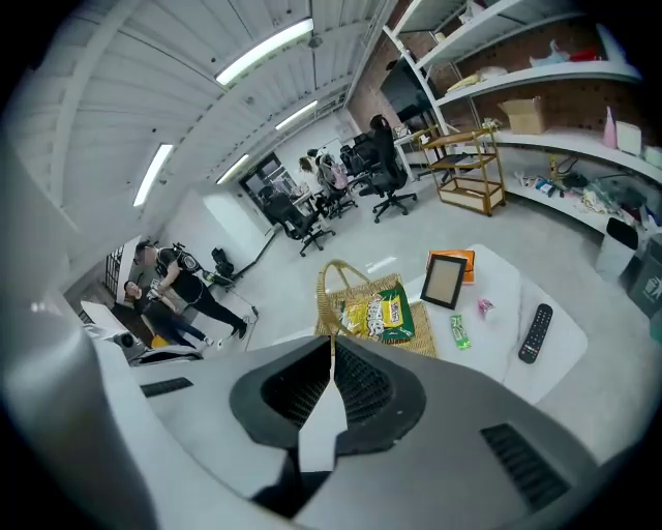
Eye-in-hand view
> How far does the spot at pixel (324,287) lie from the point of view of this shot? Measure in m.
0.22
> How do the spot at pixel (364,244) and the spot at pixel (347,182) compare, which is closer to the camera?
spot at pixel (364,244)
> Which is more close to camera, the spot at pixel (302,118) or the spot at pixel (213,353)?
spot at pixel (213,353)
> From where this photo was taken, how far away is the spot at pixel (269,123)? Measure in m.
3.10
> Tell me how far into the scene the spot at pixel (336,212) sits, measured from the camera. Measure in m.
3.27
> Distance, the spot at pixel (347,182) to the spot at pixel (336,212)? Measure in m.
0.71
